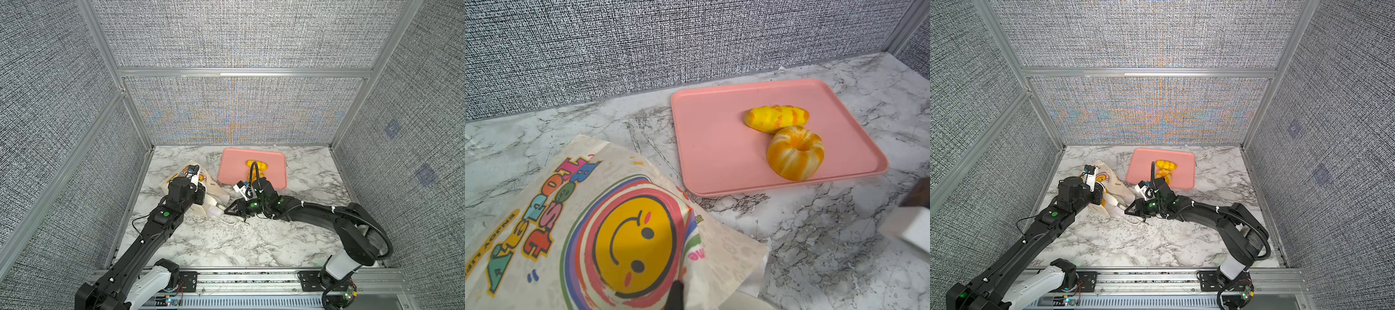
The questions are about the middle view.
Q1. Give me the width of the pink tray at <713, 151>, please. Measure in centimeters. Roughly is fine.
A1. I'd estimate 40 cm.

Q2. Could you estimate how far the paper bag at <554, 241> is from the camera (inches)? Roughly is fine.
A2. 6 in.

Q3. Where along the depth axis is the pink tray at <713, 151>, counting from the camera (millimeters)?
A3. Estimated at 403 mm.

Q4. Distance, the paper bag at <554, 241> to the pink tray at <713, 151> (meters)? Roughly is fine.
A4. It's about 0.31 m.

